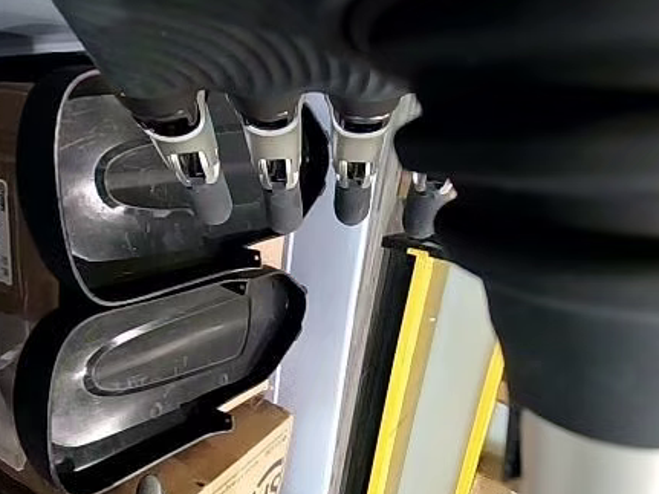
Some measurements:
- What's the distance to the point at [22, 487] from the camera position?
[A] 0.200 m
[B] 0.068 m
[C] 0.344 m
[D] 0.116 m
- C
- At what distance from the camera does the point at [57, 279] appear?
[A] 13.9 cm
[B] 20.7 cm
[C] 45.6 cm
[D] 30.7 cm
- D
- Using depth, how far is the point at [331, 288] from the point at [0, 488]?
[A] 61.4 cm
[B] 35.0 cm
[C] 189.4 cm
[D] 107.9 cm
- B
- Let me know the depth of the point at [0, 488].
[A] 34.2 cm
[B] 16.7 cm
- A
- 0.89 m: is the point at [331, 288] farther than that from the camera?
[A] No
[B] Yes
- A
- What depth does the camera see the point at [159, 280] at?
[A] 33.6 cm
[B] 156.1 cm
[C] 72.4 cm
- A
